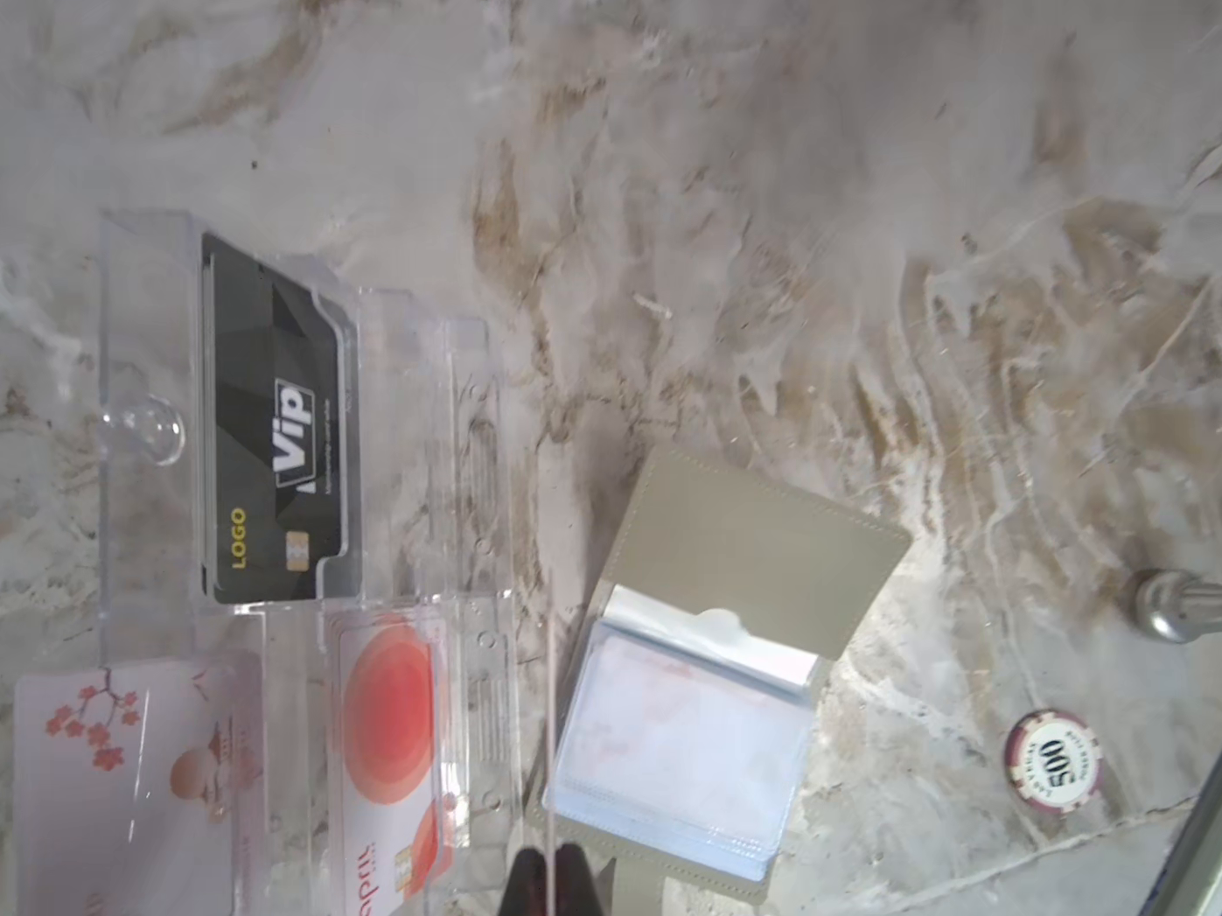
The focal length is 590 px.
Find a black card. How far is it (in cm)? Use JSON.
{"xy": [275, 454], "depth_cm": 17.1}
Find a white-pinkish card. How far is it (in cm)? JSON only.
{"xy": [141, 757], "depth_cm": 14.9}
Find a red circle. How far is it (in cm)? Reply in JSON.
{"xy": [392, 688], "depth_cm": 19.3}
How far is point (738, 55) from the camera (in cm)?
26.5
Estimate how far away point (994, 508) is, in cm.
25.9
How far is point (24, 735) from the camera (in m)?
0.130
